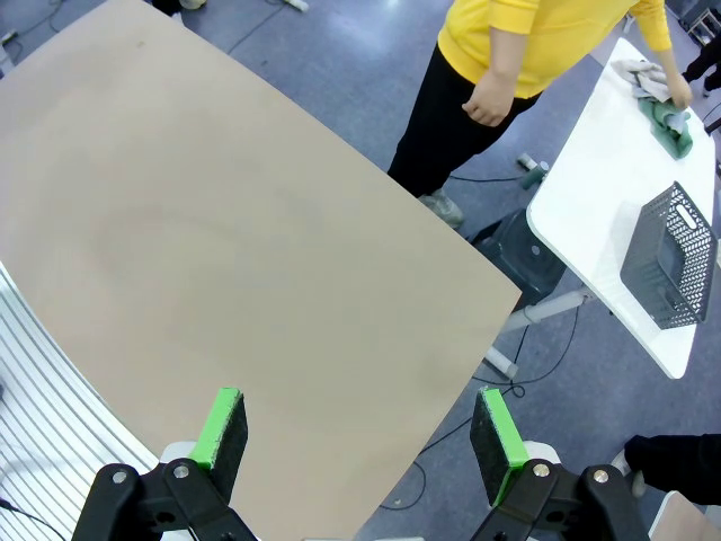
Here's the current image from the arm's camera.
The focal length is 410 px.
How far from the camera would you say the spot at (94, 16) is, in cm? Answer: 69.1cm.
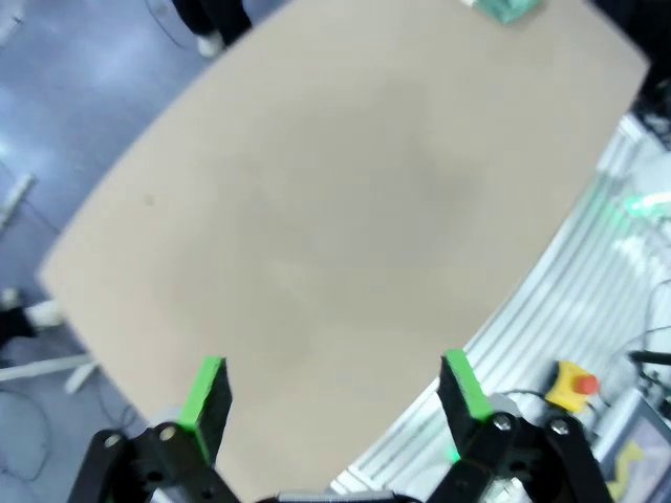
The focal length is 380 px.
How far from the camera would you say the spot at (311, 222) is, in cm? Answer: 53.7cm.
